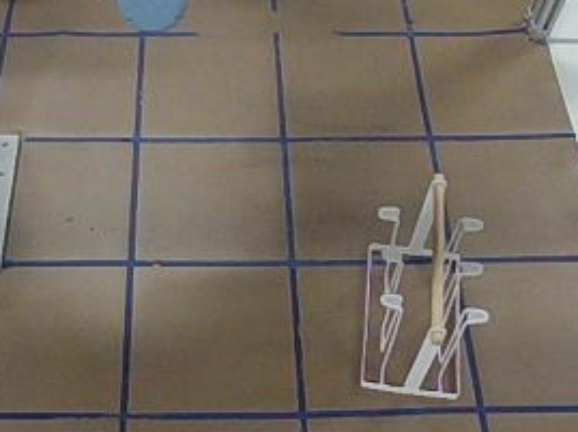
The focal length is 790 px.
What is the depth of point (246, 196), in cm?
123.9
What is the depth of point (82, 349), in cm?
111.1
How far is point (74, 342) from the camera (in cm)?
111.5
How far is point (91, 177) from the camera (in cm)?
126.0
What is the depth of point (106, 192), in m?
1.248
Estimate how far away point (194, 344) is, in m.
1.114
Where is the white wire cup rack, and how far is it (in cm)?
(411, 289), 115.1 cm
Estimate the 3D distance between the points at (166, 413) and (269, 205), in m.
0.374
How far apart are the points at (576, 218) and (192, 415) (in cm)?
66.8
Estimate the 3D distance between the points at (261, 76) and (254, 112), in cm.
8.2
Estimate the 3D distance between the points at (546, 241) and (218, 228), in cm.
49.5
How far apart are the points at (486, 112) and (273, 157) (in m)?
0.369
